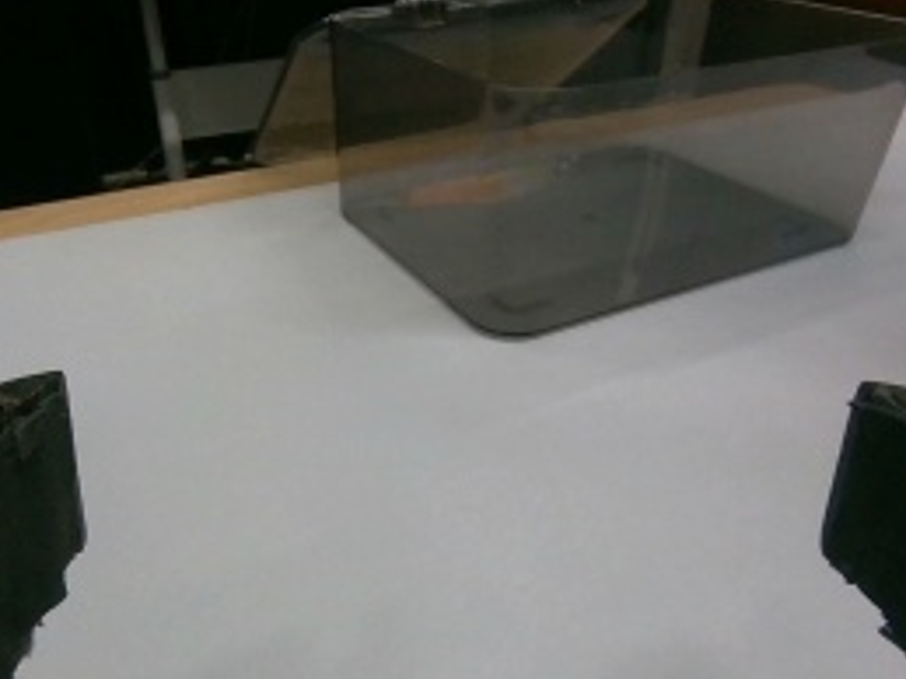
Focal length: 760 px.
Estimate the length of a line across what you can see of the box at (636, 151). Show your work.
Physical size ≈ 26.0 cm
Endpoints: (339, 176), (893, 130)
Size in pixels = √((893 - 339)² + (176 - 130)²) = 556 px
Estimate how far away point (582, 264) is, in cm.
30.1
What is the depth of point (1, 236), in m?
0.429
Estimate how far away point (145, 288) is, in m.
0.349
